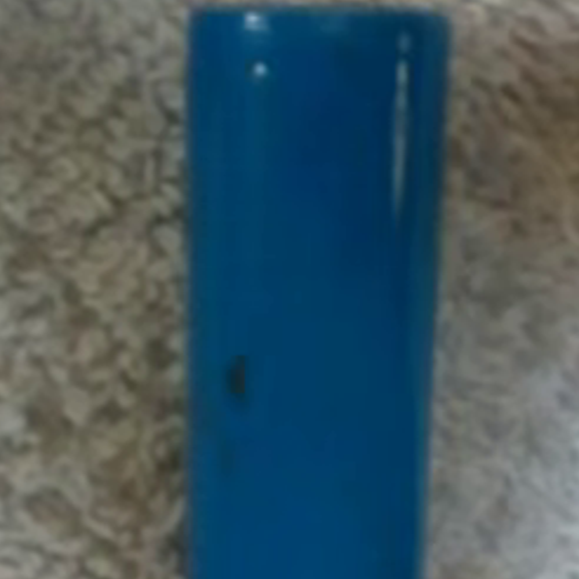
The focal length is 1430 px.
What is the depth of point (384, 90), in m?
0.082
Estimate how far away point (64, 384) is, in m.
0.113
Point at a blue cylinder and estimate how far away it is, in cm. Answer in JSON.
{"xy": [314, 189], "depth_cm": 8.2}
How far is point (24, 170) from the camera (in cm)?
10.9
